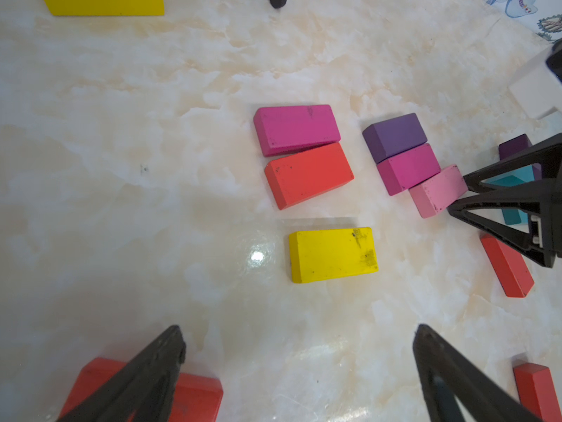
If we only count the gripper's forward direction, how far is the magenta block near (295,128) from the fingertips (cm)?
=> 11.0 centimetres
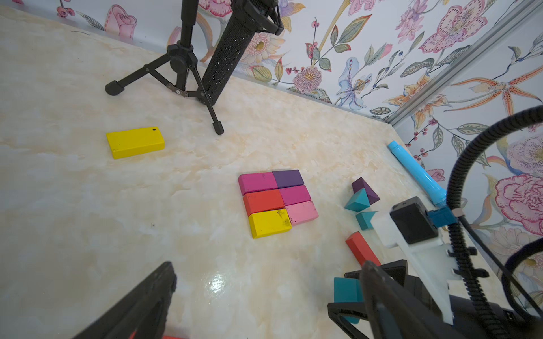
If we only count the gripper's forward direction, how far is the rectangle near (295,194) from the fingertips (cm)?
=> 20.5 centimetres
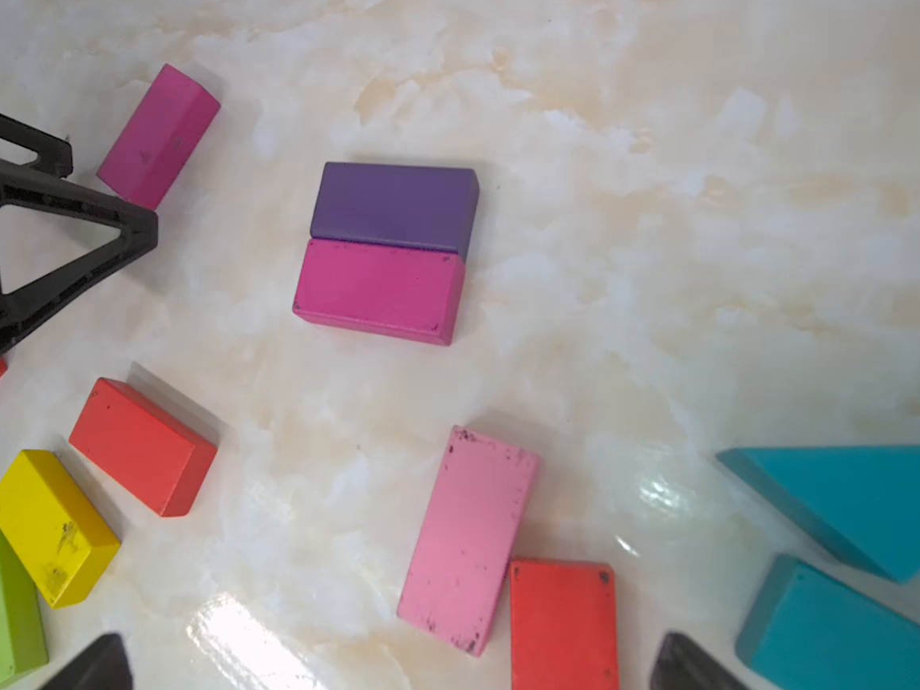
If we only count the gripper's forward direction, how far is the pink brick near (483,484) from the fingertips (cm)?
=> 7.5 centimetres
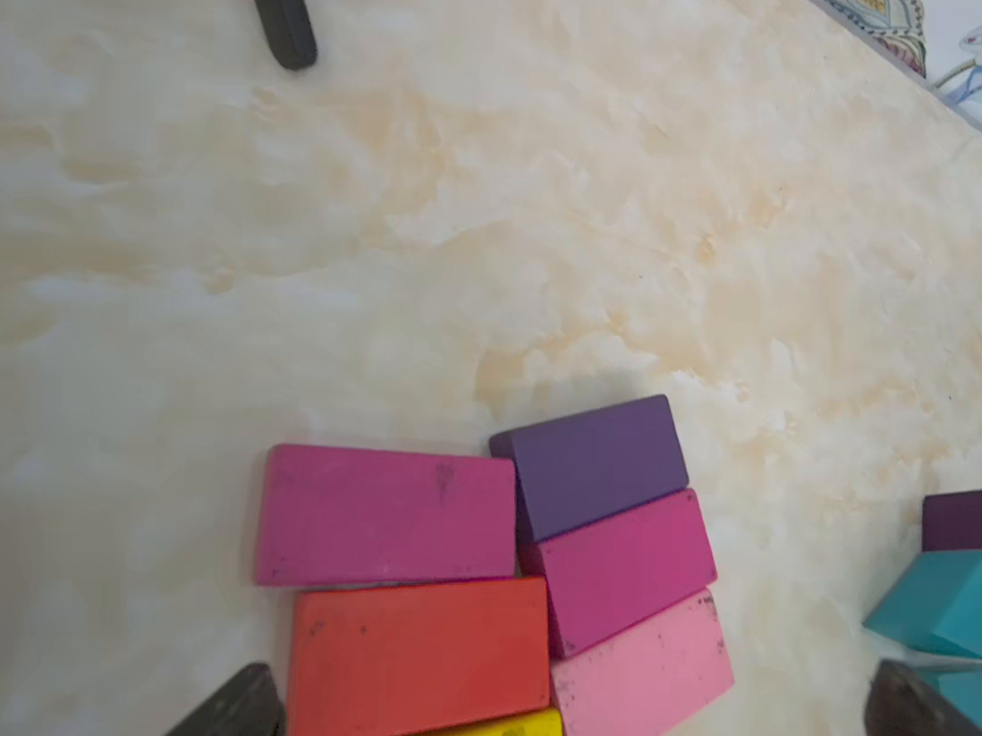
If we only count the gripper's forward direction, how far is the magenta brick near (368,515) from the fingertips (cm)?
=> 4.8 centimetres
